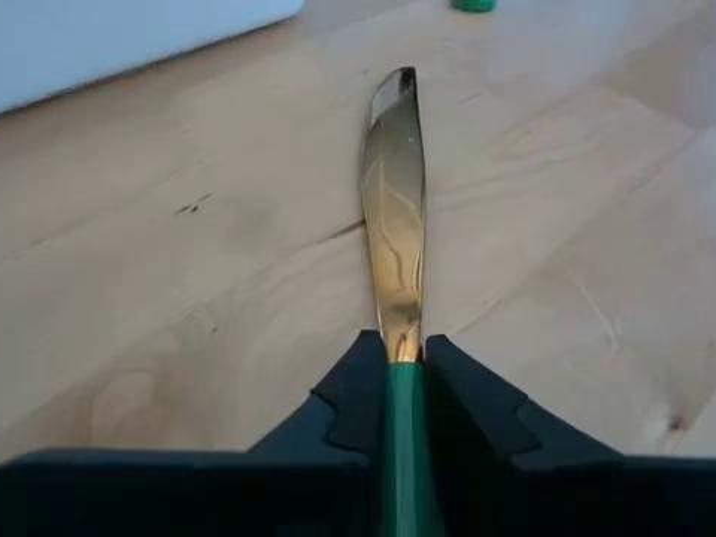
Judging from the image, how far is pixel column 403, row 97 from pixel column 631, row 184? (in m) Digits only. 0.056
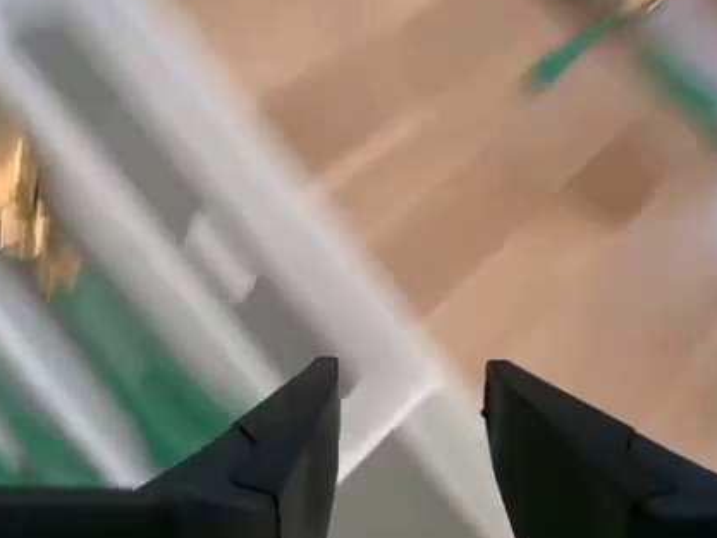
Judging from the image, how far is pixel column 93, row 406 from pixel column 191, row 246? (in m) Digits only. 0.080
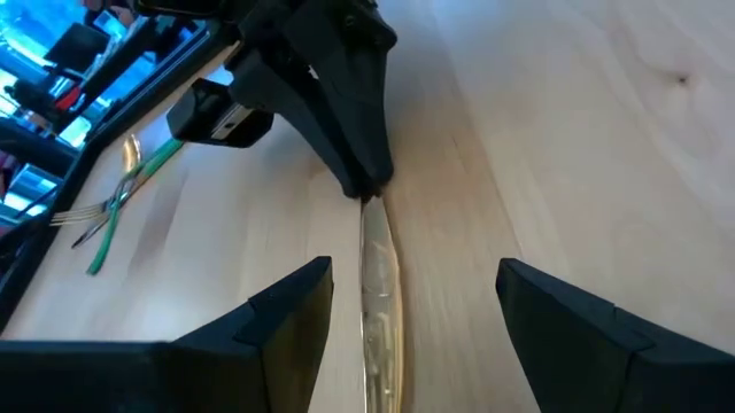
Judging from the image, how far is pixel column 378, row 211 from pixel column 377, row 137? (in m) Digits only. 0.036
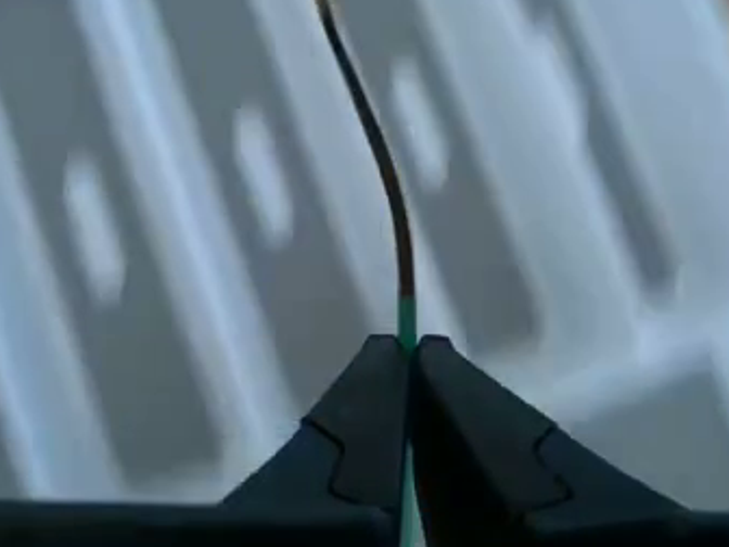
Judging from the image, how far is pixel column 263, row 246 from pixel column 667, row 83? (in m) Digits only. 0.168
